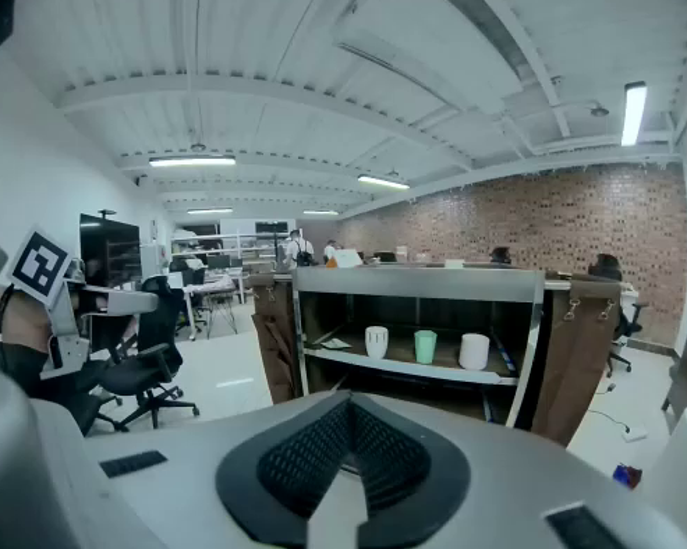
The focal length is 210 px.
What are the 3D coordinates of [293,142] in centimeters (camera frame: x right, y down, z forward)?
(-77.0, -199.5, 291.7)

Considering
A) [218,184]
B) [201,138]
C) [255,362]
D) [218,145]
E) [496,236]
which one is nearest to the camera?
[255,362]

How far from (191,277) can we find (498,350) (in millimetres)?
4111

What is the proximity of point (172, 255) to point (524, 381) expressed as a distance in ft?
19.588

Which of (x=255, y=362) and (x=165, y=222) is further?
(x=165, y=222)

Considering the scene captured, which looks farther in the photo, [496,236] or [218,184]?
[218,184]

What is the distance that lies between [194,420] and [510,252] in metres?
4.489

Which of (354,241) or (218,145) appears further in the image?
(354,241)

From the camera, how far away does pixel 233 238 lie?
181.33 inches

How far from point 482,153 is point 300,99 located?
120.17 inches

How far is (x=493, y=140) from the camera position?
246.1 cm

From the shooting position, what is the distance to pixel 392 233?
16.003 feet

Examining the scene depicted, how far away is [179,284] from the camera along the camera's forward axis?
2.828m

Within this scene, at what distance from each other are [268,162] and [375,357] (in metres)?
3.649

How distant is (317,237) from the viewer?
17.406 ft

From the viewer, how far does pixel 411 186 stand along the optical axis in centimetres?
432.1

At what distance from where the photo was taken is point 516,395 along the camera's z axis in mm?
431

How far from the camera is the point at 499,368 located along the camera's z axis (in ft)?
1.664

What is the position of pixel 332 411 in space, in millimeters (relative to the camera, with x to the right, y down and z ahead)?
(-6, 63, 85)

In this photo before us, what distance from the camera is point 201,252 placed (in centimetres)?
444.8

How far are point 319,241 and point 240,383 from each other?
13.502ft

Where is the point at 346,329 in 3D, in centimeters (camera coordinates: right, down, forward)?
(1.2, 25.9, 96.8)

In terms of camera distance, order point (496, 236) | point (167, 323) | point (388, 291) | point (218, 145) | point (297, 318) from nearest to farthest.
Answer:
1. point (388, 291)
2. point (297, 318)
3. point (167, 323)
4. point (218, 145)
5. point (496, 236)
